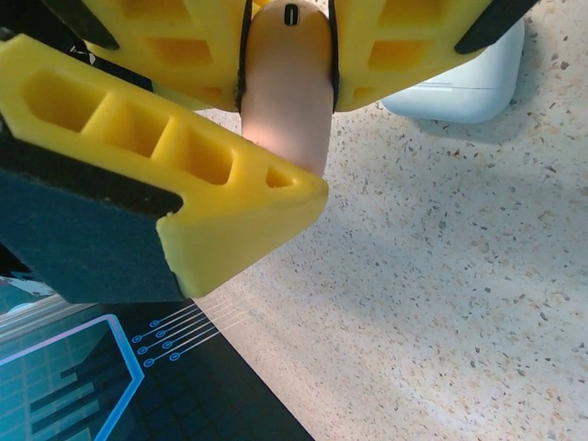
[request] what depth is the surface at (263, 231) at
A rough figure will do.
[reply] roughly 7 cm
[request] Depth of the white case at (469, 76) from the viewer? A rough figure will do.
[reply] roughly 13 cm
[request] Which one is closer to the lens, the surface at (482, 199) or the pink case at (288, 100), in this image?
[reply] the pink case at (288, 100)
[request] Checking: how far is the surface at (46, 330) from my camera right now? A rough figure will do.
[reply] roughly 70 cm
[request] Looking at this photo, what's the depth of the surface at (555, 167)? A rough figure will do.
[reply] roughly 14 cm
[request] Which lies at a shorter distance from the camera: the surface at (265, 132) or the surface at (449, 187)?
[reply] the surface at (265, 132)
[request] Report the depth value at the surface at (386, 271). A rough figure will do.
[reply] roughly 24 cm
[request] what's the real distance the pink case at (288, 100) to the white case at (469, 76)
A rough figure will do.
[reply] roughly 9 cm
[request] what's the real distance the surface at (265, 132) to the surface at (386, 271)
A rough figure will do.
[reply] roughly 18 cm
